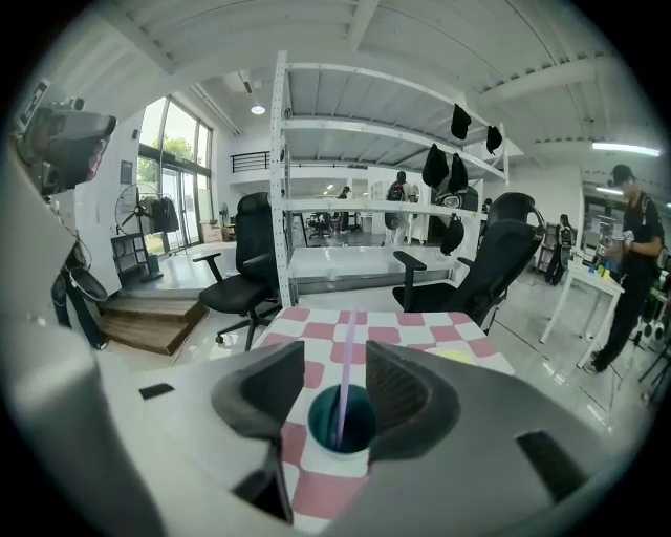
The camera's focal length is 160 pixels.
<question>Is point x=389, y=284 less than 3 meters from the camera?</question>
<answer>Yes.</answer>
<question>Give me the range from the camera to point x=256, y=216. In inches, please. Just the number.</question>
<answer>46.8</answer>
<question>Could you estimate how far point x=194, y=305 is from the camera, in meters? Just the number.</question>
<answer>1.233</answer>
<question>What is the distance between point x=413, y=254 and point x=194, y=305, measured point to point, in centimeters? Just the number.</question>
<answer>210.8</answer>
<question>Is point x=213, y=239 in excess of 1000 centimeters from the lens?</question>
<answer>No.</answer>
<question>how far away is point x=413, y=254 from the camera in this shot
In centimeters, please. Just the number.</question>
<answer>122.7</answer>
